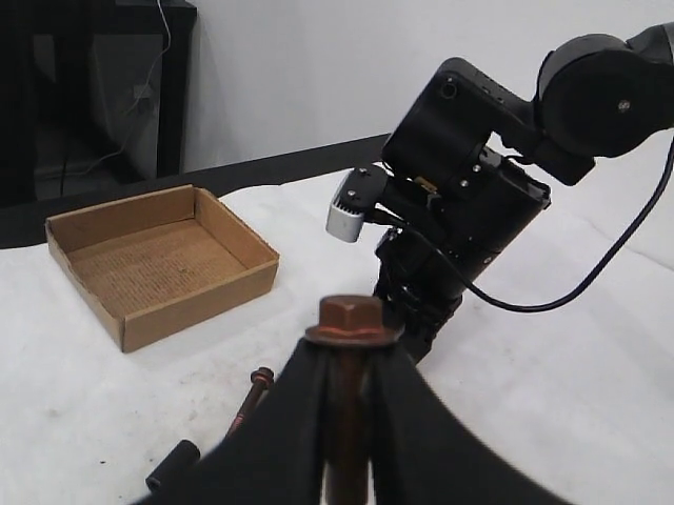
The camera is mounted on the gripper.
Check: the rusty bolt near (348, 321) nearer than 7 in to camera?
yes

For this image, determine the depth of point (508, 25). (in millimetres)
~754 mm

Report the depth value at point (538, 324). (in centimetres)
~56.8 cm

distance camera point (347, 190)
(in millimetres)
~347 mm

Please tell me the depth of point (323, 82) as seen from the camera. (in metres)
~1.081 m

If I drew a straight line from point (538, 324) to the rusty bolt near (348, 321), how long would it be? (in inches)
~20.3 in

